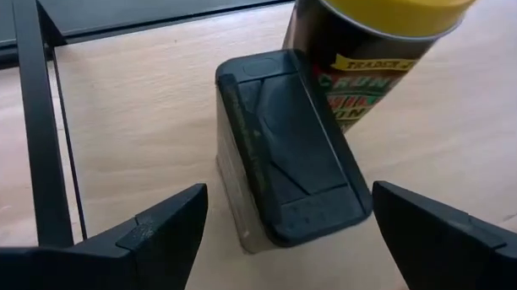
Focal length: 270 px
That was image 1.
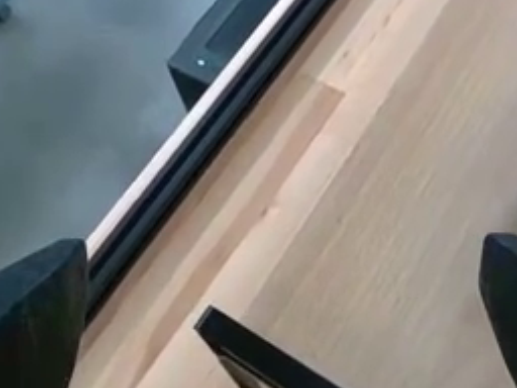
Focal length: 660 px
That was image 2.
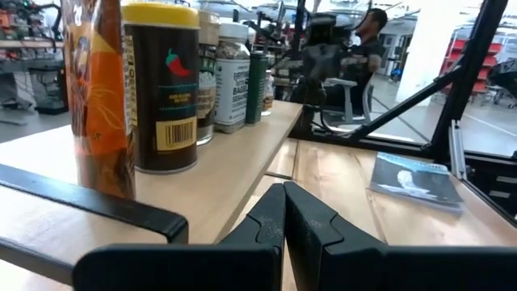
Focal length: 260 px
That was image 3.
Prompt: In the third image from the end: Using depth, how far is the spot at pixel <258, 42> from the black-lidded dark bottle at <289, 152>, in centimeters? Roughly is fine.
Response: My estimate is 14 cm.

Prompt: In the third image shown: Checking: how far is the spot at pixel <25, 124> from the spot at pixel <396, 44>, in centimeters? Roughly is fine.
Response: 503 cm

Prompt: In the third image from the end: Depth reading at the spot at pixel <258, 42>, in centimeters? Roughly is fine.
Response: I'd say 19 cm.

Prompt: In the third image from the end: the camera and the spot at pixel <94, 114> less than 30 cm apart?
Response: yes

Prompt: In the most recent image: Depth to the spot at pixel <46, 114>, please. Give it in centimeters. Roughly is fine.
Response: Somewhere near 318 cm.

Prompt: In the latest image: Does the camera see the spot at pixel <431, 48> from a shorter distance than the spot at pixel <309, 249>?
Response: no

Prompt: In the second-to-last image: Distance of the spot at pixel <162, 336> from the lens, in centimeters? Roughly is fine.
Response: Roughly 43 cm from the viewpoint.

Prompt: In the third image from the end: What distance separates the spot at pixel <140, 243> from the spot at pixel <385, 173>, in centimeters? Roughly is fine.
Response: It comes to 14 cm.

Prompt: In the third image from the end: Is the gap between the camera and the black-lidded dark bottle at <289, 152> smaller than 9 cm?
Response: yes

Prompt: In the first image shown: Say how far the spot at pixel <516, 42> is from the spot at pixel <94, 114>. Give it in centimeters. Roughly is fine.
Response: About 32 cm.

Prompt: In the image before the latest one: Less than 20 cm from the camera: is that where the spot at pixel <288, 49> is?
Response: no

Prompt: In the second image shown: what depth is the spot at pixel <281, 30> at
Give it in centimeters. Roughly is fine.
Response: Looks like 51 cm.

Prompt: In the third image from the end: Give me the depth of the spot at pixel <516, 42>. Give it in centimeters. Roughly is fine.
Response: Maybe 22 cm.

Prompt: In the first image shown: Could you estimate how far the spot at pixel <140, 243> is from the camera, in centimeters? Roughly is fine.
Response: 6 cm.

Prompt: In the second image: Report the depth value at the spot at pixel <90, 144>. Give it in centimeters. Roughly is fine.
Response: Estimated at 148 cm.

